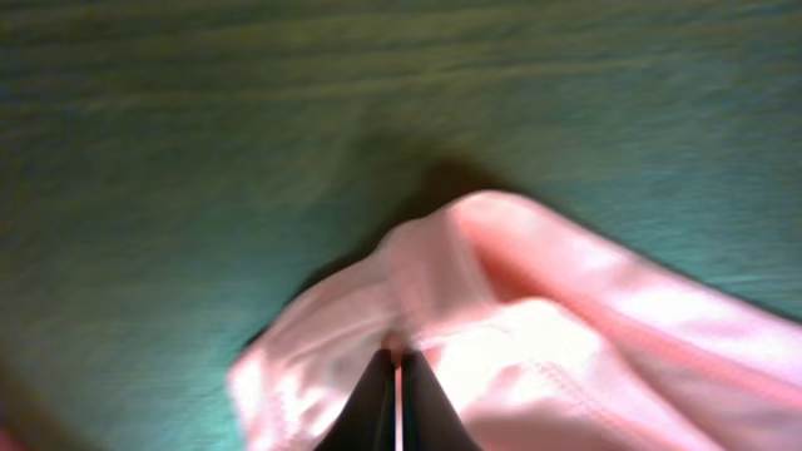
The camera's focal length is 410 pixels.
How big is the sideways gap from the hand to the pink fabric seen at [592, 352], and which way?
For the pink fabric seen at [592, 352]: 5.0 cm to the right.
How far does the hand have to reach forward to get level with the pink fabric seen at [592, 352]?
0.9 cm.
